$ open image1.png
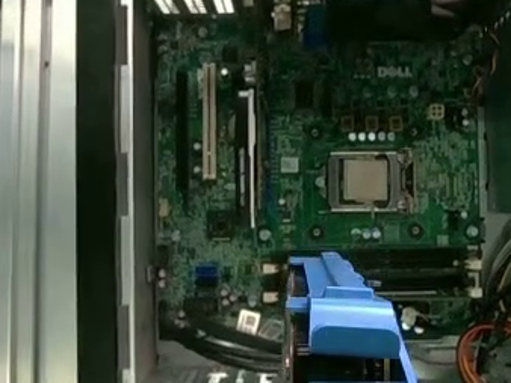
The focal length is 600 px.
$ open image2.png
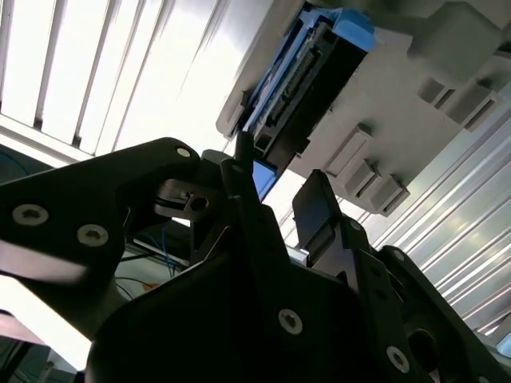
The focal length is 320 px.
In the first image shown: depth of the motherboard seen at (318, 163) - 17.6 inches
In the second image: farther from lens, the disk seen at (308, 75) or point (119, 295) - the disk seen at (308, 75)
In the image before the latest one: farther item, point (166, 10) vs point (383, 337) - point (166, 10)
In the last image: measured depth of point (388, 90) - 11.1 inches
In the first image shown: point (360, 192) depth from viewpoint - 17.3 inches
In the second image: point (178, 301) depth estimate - 2.6 inches
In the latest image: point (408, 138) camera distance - 12.0 inches
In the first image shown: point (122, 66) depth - 12.0 inches
